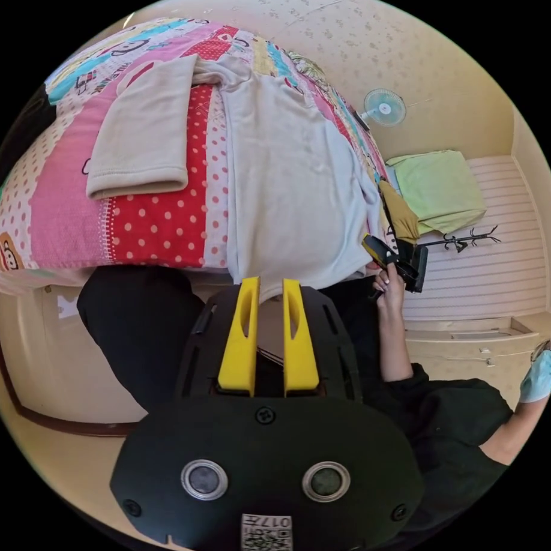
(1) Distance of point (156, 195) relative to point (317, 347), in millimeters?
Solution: 193 millimeters
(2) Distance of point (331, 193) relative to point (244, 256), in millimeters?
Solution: 259 millimeters
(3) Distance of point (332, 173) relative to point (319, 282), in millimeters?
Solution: 273 millimeters
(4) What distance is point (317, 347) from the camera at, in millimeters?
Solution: 74 millimeters
